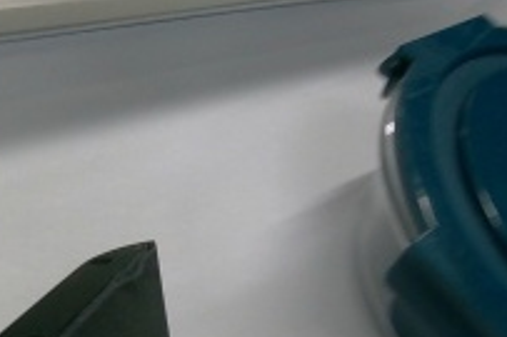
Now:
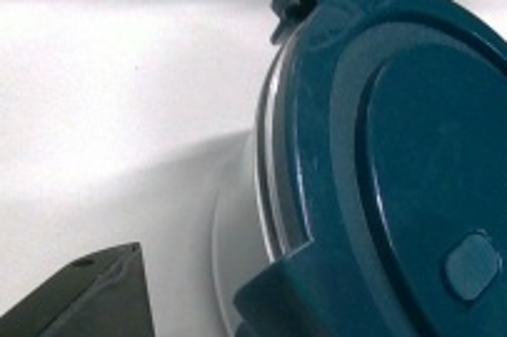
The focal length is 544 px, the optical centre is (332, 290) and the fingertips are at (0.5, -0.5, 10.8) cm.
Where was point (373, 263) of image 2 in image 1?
[484, 239]
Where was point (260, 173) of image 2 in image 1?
[389, 193]
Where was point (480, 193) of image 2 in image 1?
out of view
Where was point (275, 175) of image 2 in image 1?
[402, 190]
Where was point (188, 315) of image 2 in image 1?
[345, 317]
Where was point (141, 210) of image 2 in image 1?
[298, 246]
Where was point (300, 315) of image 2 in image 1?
[432, 282]
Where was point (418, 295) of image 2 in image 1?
out of view
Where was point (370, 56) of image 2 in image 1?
[461, 87]
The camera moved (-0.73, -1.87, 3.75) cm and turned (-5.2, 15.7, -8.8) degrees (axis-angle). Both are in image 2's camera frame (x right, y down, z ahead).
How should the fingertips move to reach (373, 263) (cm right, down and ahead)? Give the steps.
In image 1: (484, 239)
Lens distortion: small
Without the rotation = (484, 239) rotated by (5.2, -15.7, 8.8) degrees = (342, 204)
Parallax in y = 204 − 263 = -59 px
Pixels from centre = 204 − 290 = -86 px
Depth = (focal length × move down − pixels from centre × move ahead) / parallax = (544 × (-1.87) − (-86) × 3.75) / (-59) = (-1017.28 − (-322.5)) / (-59) = -694.78 / (-59) = 11.8 cm
Right of the camera = (x − centre x) × depth / focal length = (373 − 332) × 11.8 / 544 = 0.9 cm
Down from the camera = (y − centre y) × depth / focal length = (263 − 290) × 11.8 / 544 = -0.6 cm
From the fingertips = (right, down, depth) − fingertips = (0.9, -0.6, 11.8) − (0.5, -0.5, 10.8) = (0.4, -0.1, 1.0) cm
If I closed now, would that point be between the fingertips? maybe
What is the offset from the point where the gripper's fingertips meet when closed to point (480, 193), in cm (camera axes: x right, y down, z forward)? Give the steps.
In image 1: out of view, so can't triangulate
Depth ≈ 14.5 cm
Right of the camera = (x − centre x) × depth / focal length = (480 − 332) × 14.5 / 544 = 3.9 cm
Down from the camera = (y − centre y) × depth / focal length = (193 − 290) × 14.5 / 544 = -2.6 cm
From the fingertips = (right, down, depth) − fingertips = (3.9, -2.6, 14.5) − (0.5, -0.5, 10.8) = (3.4, -2.1, 3.7) cm
If I closed now, would that point be between the fingertips? no
